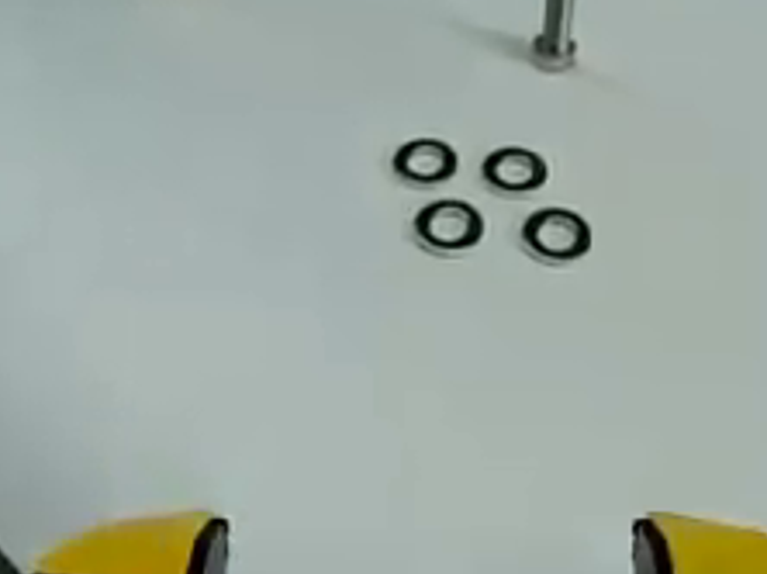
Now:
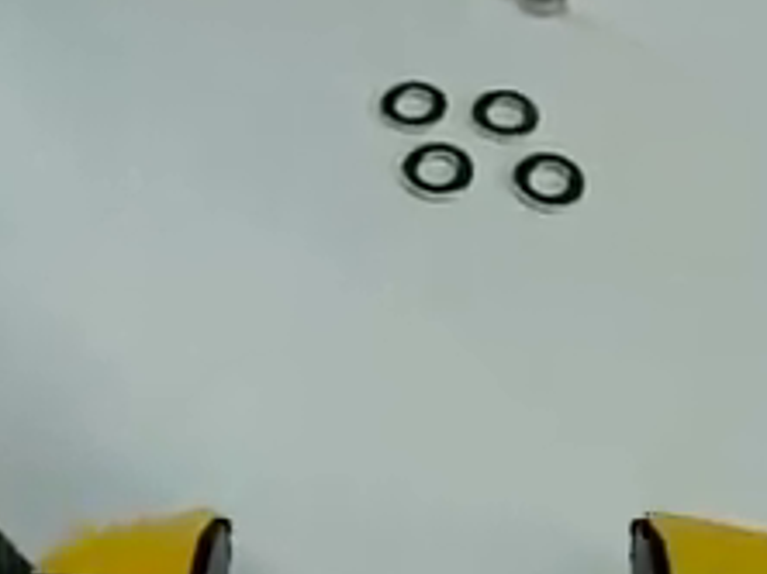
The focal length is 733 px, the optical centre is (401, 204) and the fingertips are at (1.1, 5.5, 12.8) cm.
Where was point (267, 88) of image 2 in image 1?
[281, 144]
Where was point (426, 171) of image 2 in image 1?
[438, 227]
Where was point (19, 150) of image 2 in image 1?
[34, 195]
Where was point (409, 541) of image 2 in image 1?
[411, 570]
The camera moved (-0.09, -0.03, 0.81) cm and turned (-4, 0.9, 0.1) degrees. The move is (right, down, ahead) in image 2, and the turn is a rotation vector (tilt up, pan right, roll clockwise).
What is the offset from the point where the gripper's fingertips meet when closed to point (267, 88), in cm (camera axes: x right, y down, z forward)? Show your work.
Same point in image 1: (281, 144)
Lens distortion: small
With the camera's turn undone = (281, 144) rotated by (4, -0.9, -0.1) degrees = (268, 92)
Parallax in y = 92 − 88 = 4 px, too small to triangulate
Depth by eye ≈ 22.7 cm
Right of the camera = (x − centre x) × depth ÷ focal length = (267 − 401) × 22.7 ÷ 733 = -4.1 cm
Down from the camera = (y − centre y) × depth ÷ focal length = (88 − 204) × 22.7 ÷ 733 = -3.6 cm
Offset = (right, down, depth) − fingertips = (-4.1, -3.6, 22.7) − (1.1, 5.5, 12.8) = (-5.2, -9.1, 9.9) cm
Would the fingertips close on that exact spot? no
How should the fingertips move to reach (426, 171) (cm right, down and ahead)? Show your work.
Same point in image 1: (438, 227)
Lens distortion: small
With the camera's turn undone = (438, 227) rotated by (4, -0.9, -0.1) degrees = (426, 176)
Parallax in y = 176 − 171 = 5 px, too small to triangulate
Depth by eye ≈ 20.4 cm
Right of the camera = (x − centre x) × depth ÷ focal length = (426 − 401) × 20.4 ÷ 733 = 0.7 cm
Down from the camera = (y − centre y) × depth ÷ focal length = (171 − 204) × 20.4 ÷ 733 = -0.9 cm
Offset = (right, down, depth) − fingertips = (0.7, -0.9, 20.4) − (1.1, 5.5, 12.8) = (-0.4, -6.4, 7.6) cm
Would the fingertips close on that exact spot? no
